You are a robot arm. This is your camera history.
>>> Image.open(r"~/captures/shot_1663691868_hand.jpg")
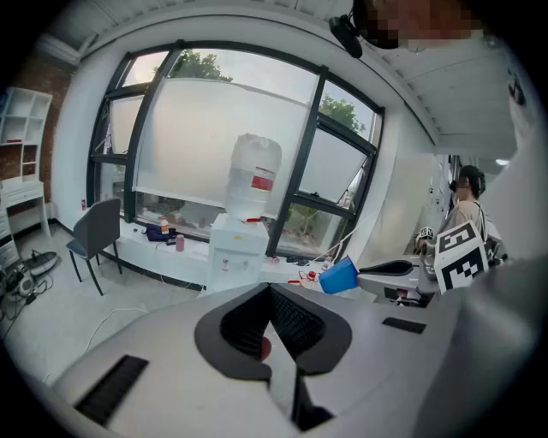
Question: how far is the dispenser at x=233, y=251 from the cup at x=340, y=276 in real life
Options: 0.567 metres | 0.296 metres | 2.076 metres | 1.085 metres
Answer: 0.567 metres

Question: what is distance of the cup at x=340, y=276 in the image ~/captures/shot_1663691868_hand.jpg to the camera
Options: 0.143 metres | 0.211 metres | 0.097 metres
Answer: 0.211 metres

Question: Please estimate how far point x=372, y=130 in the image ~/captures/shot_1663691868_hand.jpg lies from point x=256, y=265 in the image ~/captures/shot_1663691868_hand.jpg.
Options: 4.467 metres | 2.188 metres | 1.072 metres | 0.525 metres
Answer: 2.188 metres

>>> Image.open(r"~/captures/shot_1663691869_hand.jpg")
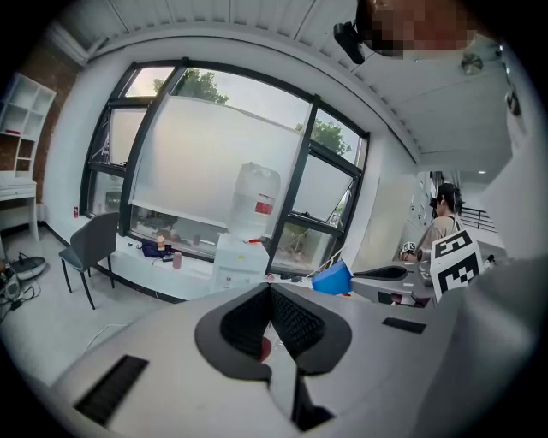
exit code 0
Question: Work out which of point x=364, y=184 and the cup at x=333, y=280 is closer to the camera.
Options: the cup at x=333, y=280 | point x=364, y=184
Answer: the cup at x=333, y=280

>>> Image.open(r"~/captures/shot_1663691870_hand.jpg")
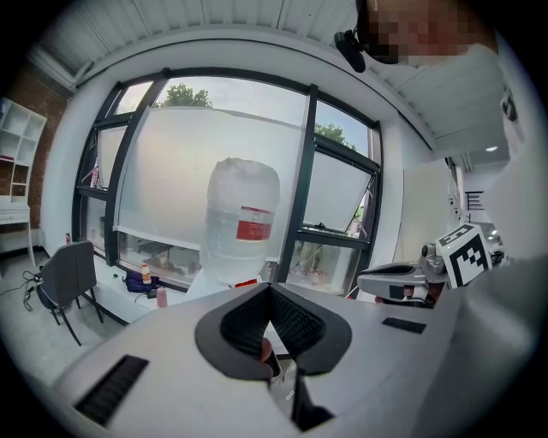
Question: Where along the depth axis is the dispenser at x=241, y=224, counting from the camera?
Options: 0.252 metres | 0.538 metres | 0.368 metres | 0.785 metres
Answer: 0.368 metres

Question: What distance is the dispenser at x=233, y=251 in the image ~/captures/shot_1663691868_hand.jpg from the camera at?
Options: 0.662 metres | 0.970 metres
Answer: 0.662 metres

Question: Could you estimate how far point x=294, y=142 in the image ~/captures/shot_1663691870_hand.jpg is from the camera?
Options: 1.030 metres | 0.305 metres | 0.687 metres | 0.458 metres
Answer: 1.030 metres

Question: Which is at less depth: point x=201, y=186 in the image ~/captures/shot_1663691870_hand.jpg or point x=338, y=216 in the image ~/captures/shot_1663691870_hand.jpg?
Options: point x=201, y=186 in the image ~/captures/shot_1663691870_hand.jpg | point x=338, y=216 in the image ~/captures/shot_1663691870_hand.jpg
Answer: point x=201, y=186 in the image ~/captures/shot_1663691870_hand.jpg

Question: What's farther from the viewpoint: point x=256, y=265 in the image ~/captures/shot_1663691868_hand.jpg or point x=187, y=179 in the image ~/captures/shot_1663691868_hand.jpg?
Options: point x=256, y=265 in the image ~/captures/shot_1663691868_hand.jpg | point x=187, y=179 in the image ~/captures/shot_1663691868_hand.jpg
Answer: point x=187, y=179 in the image ~/captures/shot_1663691868_hand.jpg

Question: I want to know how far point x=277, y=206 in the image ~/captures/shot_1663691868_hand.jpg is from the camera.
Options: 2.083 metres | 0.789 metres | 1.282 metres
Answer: 1.282 metres

